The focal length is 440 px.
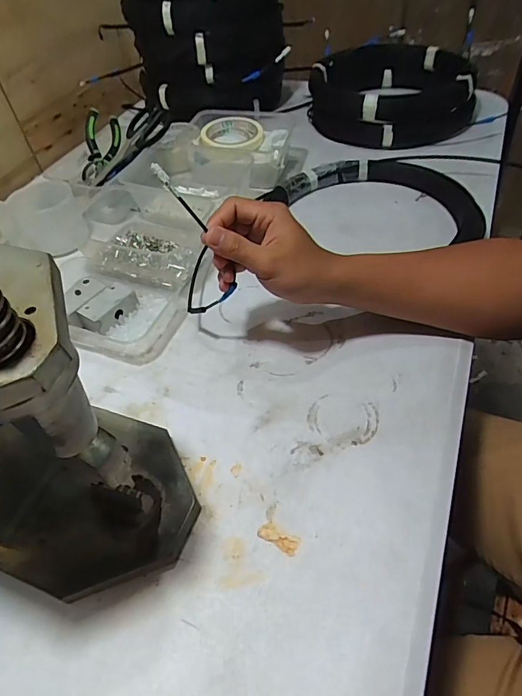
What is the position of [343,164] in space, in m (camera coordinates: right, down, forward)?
(0.125, -0.278, 0.675)

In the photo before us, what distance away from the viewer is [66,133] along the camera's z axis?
965mm

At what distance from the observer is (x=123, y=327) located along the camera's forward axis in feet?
1.740

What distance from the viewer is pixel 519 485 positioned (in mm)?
493

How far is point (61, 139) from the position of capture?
963mm

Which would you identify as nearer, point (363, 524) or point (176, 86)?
point (363, 524)

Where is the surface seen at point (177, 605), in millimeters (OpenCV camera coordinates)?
(-62, 192, 332)

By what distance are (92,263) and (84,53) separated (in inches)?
22.86

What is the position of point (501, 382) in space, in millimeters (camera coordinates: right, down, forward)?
(656, 95, 1211)

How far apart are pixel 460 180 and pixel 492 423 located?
0.355 metres

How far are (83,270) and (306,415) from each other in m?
0.368

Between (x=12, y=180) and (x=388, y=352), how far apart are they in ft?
2.692

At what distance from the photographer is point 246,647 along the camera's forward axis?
309 mm

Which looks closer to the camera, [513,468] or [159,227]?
[513,468]

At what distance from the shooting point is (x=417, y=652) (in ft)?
0.959

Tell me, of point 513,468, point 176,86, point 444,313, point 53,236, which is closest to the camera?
point 444,313

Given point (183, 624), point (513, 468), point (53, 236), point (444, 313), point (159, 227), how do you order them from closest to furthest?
point (183, 624), point (444, 313), point (513, 468), point (53, 236), point (159, 227)

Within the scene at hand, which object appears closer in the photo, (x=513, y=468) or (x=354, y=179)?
(x=513, y=468)

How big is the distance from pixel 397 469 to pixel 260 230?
24.3 cm

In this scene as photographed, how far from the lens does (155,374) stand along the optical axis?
0.481m

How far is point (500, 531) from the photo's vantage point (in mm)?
487

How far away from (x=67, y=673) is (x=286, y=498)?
0.644 feet

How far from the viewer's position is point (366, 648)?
11.73 inches
